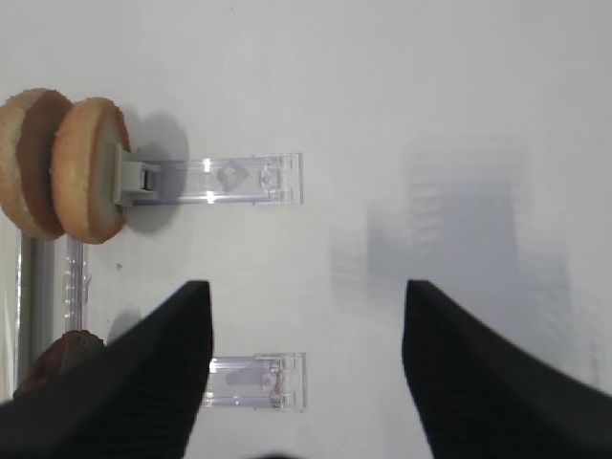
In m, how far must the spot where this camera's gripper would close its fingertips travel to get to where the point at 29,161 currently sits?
0.21

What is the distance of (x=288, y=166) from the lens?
0.35 metres

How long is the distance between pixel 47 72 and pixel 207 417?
11.44 inches

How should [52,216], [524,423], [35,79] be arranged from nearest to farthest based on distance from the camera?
[524,423]
[52,216]
[35,79]

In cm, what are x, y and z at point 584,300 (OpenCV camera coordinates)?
(19.3, 6.1, 33.0)

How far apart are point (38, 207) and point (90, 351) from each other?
0.336 feet

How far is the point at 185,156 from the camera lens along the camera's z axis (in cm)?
35.3

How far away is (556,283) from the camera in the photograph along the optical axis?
0.33 m

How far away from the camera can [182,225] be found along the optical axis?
0.35m

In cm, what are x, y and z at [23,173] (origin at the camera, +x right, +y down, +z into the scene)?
(-15.5, -2.2, 25.5)

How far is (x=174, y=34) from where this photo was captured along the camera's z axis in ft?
1.18

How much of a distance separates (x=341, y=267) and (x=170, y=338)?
0.26 meters

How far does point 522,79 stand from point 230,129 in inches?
8.52

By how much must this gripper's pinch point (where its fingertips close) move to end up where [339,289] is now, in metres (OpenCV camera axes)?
(0.023, 0.030, 0.219)

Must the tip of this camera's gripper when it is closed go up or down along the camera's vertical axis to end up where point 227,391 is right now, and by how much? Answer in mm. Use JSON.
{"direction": "down", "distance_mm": 104}

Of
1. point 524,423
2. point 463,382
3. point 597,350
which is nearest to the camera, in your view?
point 524,423

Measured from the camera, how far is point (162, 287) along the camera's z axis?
0.35 m

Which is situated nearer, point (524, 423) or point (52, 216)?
point (524, 423)

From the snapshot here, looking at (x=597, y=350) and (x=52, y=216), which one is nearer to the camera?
(x=52, y=216)

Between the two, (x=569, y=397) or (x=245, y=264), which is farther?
(x=245, y=264)

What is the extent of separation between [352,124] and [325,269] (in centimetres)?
10.9

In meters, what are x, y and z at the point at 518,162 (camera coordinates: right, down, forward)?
(0.151, -0.038, 0.338)

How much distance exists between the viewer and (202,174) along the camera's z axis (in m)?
0.35

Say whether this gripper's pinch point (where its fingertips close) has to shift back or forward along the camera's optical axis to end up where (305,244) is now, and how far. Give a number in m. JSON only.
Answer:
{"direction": "forward", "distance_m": 0.222}

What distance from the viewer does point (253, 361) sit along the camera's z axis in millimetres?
343

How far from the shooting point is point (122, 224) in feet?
1.09

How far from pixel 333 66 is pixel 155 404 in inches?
12.10
